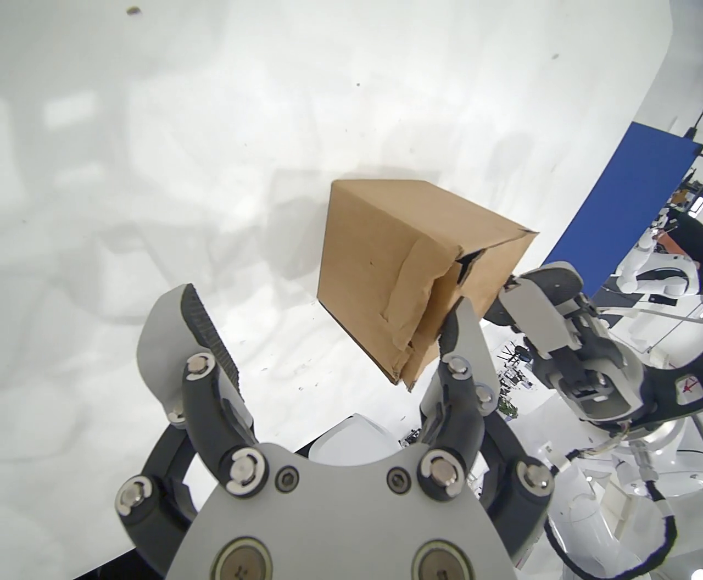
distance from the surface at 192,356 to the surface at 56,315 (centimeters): 6.8
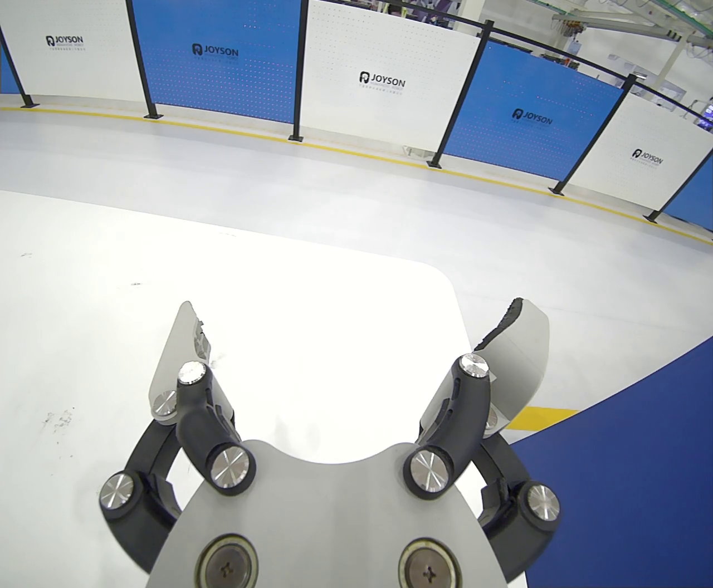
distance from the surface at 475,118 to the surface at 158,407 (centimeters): 298.9
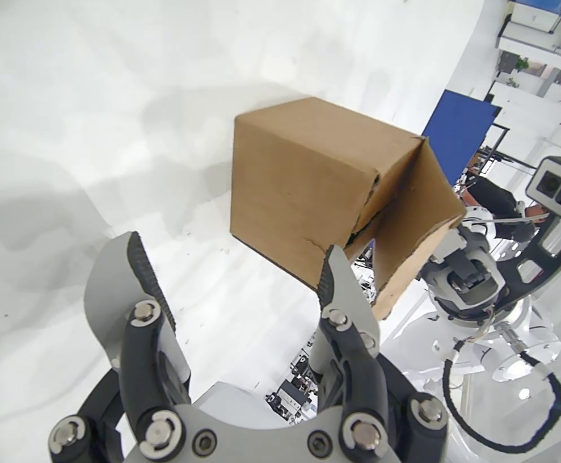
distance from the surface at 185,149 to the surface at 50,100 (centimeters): 5.7
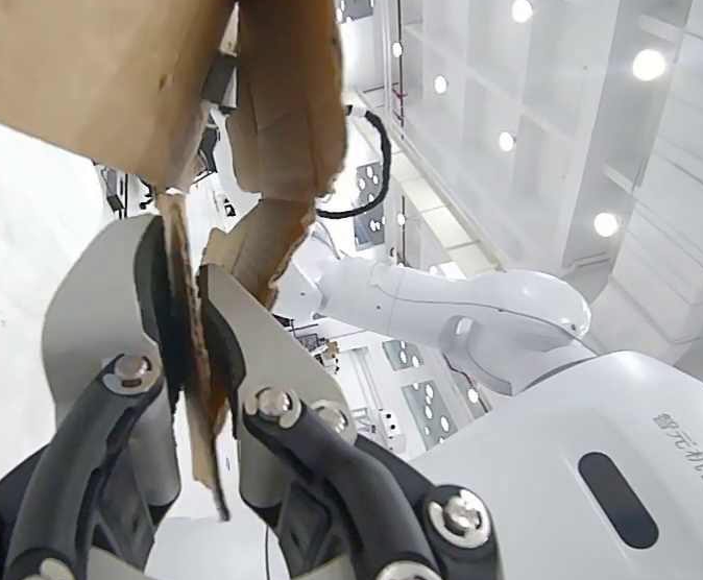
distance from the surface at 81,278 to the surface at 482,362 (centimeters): 57.3
